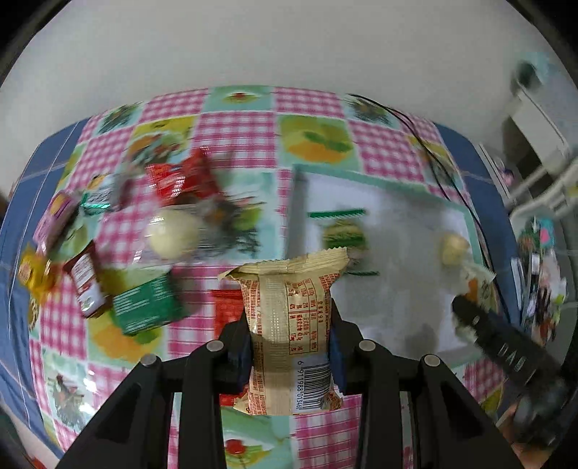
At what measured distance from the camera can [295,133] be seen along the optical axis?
0.299m

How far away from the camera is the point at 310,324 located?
0.280 feet

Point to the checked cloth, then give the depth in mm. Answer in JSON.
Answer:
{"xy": [238, 126], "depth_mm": 292}

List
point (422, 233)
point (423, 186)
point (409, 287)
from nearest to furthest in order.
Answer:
point (409, 287), point (422, 233), point (423, 186)

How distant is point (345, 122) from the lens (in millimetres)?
326

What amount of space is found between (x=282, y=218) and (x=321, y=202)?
52 mm

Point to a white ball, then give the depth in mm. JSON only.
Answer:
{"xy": [173, 233], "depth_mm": 187}

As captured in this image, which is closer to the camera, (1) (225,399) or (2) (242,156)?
(1) (225,399)

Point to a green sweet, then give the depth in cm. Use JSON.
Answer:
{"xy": [343, 235], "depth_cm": 22.8}

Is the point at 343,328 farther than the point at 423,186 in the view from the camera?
No

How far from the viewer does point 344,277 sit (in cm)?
23.3

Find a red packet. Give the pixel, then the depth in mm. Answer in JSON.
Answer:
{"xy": [181, 177], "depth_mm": 206}

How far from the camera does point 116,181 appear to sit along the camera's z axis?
0.217 metres

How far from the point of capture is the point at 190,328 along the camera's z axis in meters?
0.198

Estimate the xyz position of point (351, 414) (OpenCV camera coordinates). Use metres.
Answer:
(0.067, 0.176, 0.180)

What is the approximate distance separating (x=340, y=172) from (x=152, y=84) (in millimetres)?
403

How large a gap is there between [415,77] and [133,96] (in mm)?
598

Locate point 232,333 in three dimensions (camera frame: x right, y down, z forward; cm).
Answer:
(-2.3, 3.5, 8.5)

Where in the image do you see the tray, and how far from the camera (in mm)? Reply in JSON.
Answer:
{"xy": [379, 180], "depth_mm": 259}

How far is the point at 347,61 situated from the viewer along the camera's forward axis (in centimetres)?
30.1

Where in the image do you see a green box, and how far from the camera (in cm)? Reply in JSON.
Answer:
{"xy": [148, 307], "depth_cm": 17.5}

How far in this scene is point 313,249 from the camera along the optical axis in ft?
0.788

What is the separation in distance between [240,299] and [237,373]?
5.47 inches
